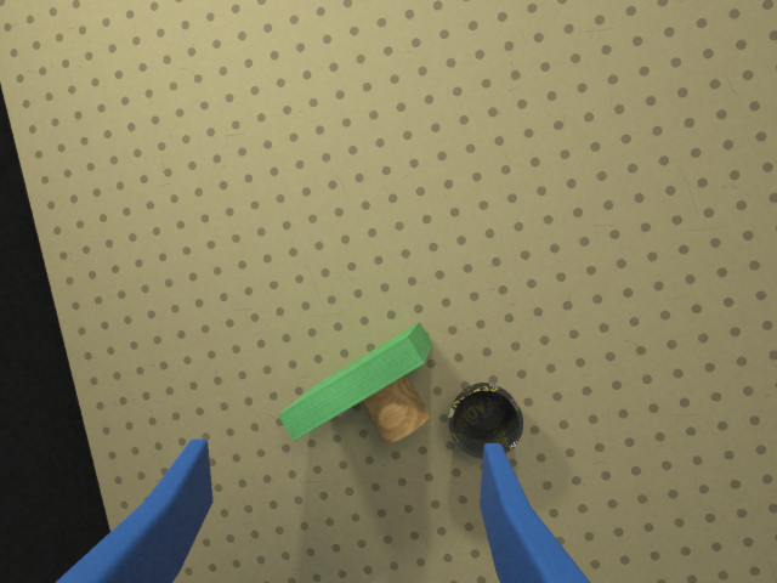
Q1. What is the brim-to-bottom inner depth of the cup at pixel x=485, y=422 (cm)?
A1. 4.7

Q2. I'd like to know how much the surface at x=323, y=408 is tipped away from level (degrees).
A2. 0

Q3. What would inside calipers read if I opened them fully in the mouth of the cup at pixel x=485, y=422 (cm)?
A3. 5.5

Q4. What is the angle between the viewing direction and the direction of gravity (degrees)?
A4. 9

